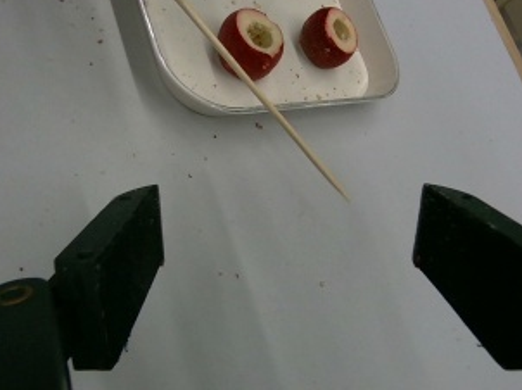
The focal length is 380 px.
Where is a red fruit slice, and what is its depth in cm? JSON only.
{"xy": [249, 35], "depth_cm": 17.5}
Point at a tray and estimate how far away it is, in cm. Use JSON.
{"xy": [299, 85], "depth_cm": 20.0}
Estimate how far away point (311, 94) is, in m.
0.203
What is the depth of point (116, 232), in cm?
7.2
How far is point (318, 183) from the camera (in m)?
0.190
